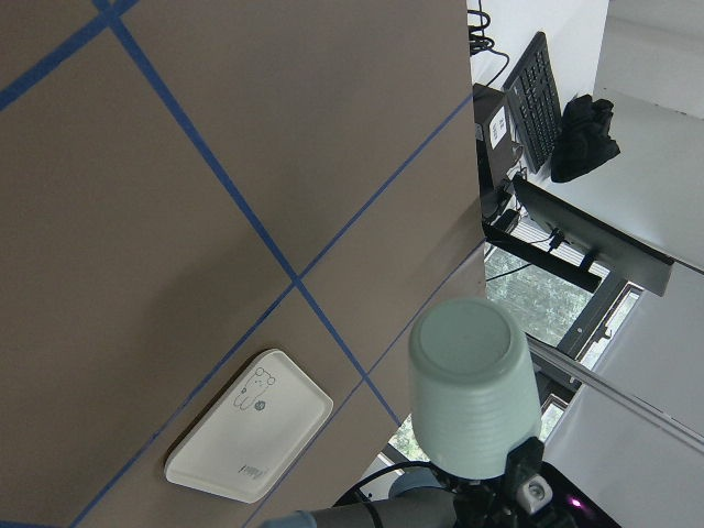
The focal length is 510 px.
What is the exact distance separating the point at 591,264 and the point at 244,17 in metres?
0.97

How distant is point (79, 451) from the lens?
547mm

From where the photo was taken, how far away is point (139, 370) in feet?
1.82

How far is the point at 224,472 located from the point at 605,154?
4.185ft

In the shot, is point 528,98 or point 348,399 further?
point 528,98

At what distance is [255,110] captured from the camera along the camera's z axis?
0.50 m

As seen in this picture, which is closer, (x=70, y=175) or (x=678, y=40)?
(x=70, y=175)

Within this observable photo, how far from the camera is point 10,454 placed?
483 millimetres

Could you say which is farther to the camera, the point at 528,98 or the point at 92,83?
the point at 528,98

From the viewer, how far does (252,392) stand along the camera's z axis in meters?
0.74

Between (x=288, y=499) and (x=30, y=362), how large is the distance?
28.29 inches

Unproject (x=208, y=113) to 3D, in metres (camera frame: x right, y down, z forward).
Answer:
(-0.130, -0.138, 0.461)

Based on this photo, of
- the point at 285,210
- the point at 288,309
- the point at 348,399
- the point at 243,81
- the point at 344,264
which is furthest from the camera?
the point at 348,399

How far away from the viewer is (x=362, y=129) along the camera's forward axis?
63.3 centimetres

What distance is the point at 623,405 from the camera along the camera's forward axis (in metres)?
1.22

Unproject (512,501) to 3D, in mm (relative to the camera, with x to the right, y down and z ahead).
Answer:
(113, 166, 360)

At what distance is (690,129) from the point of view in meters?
2.08

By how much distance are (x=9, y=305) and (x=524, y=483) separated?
41.8cm

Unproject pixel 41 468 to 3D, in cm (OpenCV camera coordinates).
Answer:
(-31.8, 20.7, 51.9)

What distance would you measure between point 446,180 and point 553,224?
1.264 feet

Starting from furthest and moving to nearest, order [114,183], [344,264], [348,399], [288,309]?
[348,399] > [344,264] > [288,309] > [114,183]

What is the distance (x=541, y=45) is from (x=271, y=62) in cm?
81.3

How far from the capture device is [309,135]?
570mm
